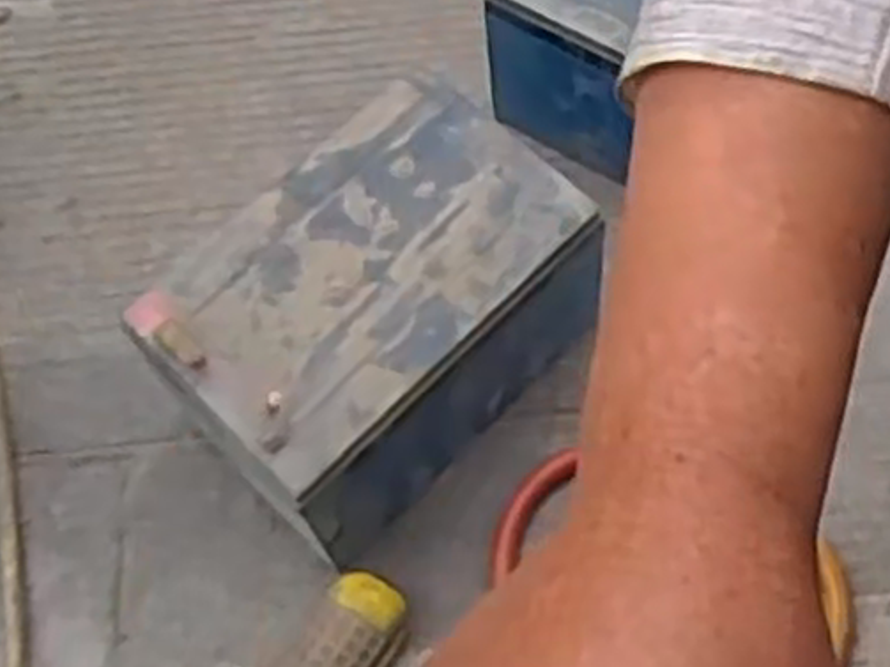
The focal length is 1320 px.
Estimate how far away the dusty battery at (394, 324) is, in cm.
51.1
